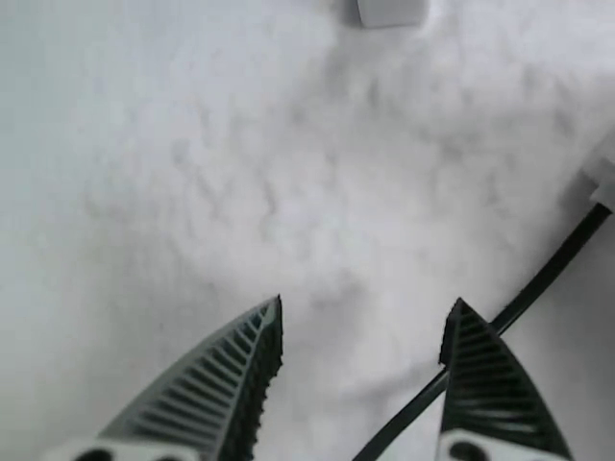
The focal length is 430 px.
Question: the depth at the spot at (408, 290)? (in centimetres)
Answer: 16.7cm

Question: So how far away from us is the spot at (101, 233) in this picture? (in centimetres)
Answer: 20.6cm

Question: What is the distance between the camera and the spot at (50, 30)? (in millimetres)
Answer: 242mm

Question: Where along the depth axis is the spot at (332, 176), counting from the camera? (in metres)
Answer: 0.184m

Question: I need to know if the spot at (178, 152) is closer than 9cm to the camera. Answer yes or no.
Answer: No

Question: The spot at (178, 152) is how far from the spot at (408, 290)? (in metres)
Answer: 0.123m

